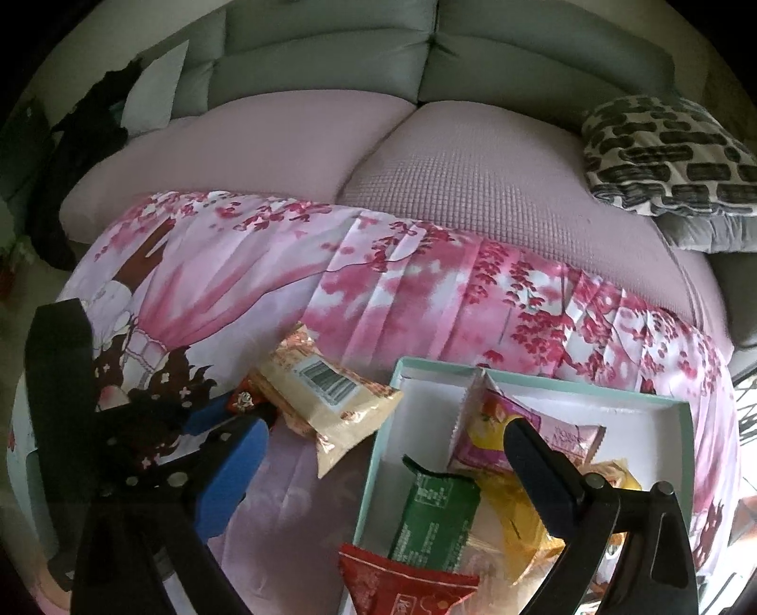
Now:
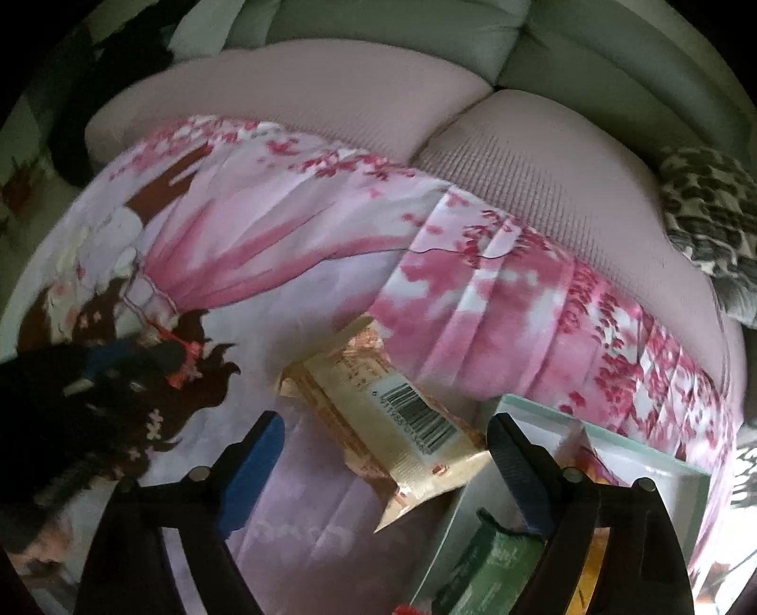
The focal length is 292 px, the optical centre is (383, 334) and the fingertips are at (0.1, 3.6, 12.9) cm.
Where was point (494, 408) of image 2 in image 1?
[394, 370]
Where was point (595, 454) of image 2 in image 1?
[503, 394]
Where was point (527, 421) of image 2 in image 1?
[435, 380]
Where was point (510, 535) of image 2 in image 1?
[433, 476]
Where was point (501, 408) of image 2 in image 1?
[400, 370]
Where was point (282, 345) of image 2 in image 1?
[244, 358]
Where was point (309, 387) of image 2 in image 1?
[258, 380]
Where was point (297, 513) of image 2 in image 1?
[265, 481]
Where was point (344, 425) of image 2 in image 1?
[281, 398]
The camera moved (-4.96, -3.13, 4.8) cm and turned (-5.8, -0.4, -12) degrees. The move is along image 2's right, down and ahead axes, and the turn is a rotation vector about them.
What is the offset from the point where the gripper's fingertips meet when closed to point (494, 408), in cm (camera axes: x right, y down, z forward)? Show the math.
Match in image 1: (394, 370)
Lens distortion: too large to triangulate
Estimated depth ≈ 13.4 cm
Right of the camera ≈ 5.5 cm
Down from the camera ≈ 3.7 cm
Offset = (right, down, depth) − fingertips = (5.5, 3.7, 13.4) − (0.1, 3.6, 12.9) = (5.4, 0.1, 0.5) cm
Between the fingers? no
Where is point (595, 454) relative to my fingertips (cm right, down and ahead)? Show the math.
Match in image 1: (503, 394)
Lens distortion: too large to triangulate
Estimated depth ≈ 11.6 cm
Right of the camera ≈ 11.4 cm
Down from the camera ≈ 6.5 cm
Offset = (right, down, depth) − fingertips = (11.4, 6.5, 11.6) − (0.1, 3.6, 12.9) = (11.3, 2.9, -1.3) cm
Between the fingers? no
